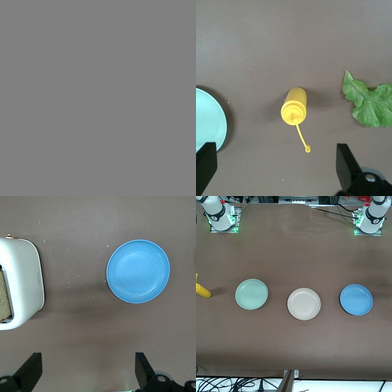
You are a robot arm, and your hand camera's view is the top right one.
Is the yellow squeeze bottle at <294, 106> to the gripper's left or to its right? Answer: Right
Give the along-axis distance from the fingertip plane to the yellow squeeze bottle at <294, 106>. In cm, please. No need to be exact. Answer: 20 centimetres
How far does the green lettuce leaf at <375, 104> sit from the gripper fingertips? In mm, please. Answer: 394 millimetres
